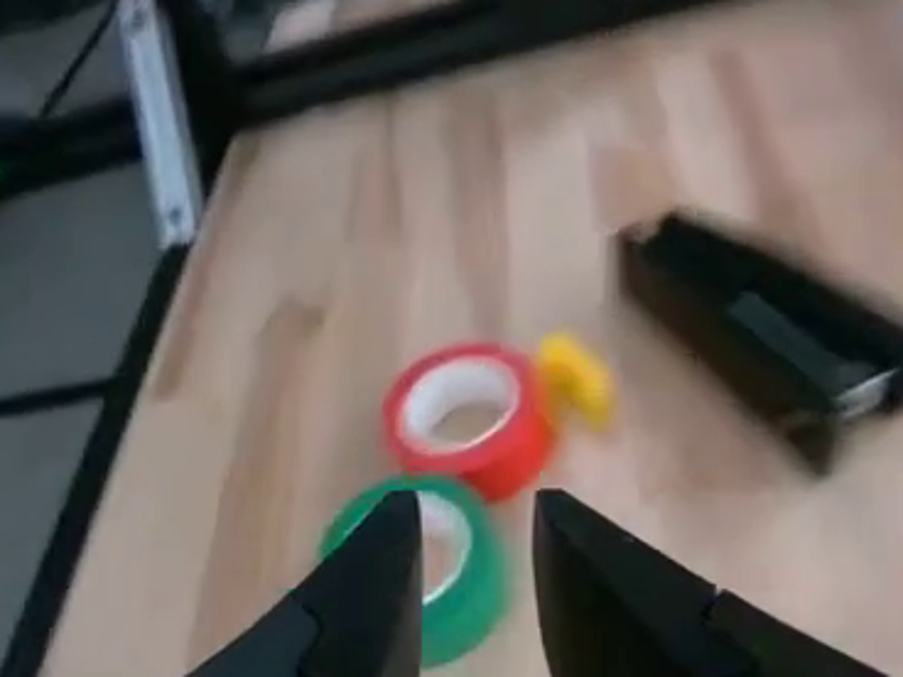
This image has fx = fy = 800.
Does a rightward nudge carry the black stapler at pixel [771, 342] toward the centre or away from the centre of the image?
away from the centre

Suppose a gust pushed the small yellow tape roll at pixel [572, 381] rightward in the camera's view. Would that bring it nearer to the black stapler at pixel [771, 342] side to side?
yes

